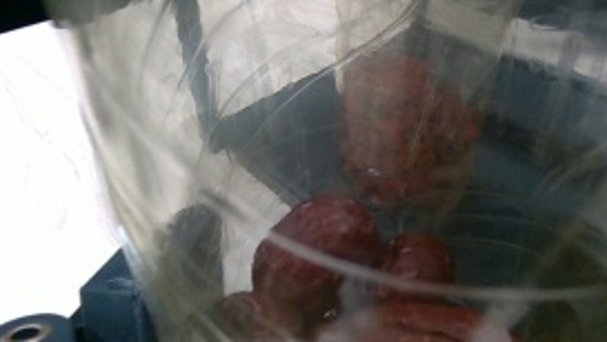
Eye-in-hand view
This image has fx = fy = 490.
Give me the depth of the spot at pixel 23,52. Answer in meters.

The distance from the camera to the spot at pixel 23,52 is 0.367 metres.

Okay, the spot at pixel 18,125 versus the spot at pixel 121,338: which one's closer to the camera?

Of the spot at pixel 18,125 and the spot at pixel 121,338, the lower depth value goes to the spot at pixel 121,338.

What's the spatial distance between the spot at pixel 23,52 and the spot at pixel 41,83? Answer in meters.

In the real scene, the spot at pixel 23,52 and the spot at pixel 41,83 are separated by 0.056 metres, point to point.

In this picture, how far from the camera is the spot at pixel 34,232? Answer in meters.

From where the picture was taken, the spot at pixel 34,232 is about 0.222 metres away.

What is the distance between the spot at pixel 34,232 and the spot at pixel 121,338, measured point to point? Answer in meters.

The 3D distance between the spot at pixel 34,232 and the spot at pixel 121,338 comes to 0.183 metres.

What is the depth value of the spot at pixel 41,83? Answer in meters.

From the lens, the spot at pixel 41,83 is about 0.331 metres away.

